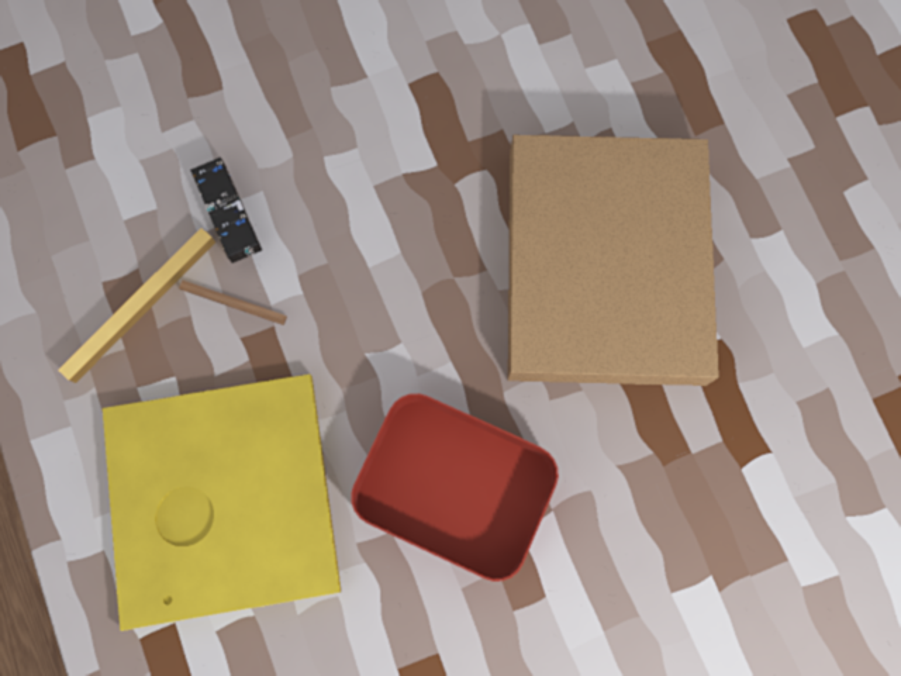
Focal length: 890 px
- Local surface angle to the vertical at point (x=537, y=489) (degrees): 90
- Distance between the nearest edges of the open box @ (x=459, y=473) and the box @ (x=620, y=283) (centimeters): 4.7
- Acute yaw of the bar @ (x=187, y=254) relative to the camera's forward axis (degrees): 41
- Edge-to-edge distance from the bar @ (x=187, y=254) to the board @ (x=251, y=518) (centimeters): 3.9
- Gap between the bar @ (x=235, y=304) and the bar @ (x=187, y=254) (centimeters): 0.4
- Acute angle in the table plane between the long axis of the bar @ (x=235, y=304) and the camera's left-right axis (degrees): 19
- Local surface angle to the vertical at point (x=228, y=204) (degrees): 90
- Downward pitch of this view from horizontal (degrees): 77
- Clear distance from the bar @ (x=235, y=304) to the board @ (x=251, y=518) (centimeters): 5.1
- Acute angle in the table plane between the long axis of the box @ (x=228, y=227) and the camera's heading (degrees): 25
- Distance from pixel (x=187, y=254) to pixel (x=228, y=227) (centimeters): 4.4
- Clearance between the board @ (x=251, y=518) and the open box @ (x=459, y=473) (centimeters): 2.2
